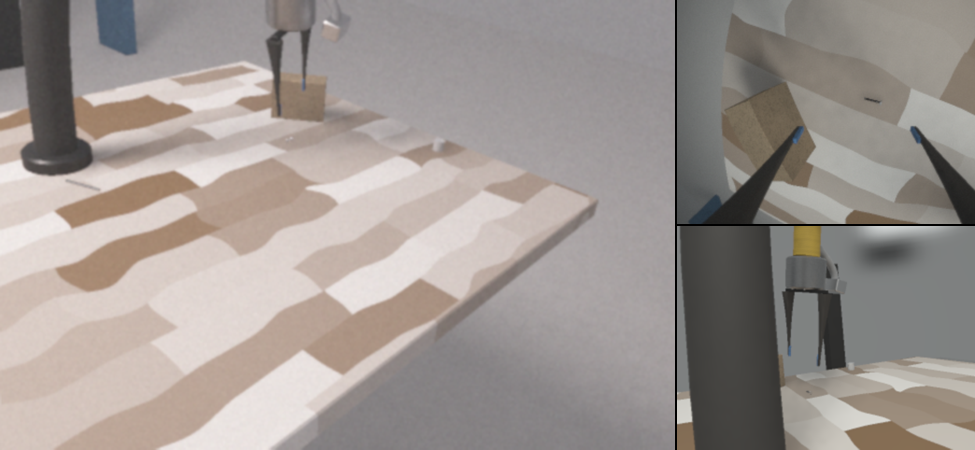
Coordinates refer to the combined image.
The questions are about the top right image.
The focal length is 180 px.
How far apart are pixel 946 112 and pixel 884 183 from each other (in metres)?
0.12

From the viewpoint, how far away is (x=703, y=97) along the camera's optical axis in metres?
1.65

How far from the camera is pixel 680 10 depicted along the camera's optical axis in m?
1.39

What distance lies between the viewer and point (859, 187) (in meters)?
0.24

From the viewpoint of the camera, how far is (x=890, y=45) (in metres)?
0.16

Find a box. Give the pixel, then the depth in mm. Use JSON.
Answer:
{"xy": [771, 128], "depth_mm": 170}

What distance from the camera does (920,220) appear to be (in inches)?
9.33

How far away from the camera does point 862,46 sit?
16.5 centimetres

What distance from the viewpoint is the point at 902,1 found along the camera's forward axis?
13.5cm

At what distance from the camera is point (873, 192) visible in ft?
0.77

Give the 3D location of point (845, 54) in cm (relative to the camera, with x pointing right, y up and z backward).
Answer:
(1.8, 5.6, -17.4)

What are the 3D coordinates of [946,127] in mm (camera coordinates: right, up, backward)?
(127, -22, -168)
